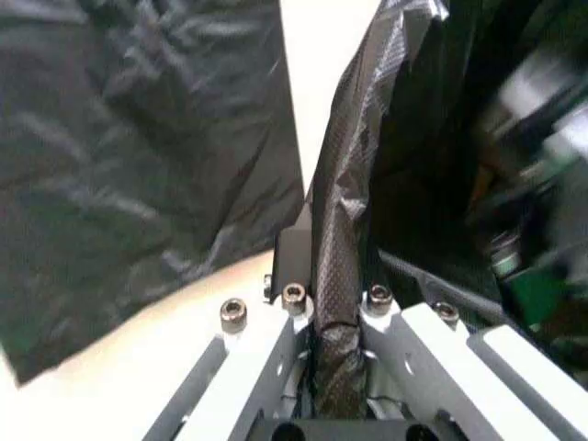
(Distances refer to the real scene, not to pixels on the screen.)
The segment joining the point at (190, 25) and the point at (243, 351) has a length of 0.32m.
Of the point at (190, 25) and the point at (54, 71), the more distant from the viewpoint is the point at (190, 25).
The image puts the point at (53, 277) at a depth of 0.26m.
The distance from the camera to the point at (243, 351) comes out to 0.07m.
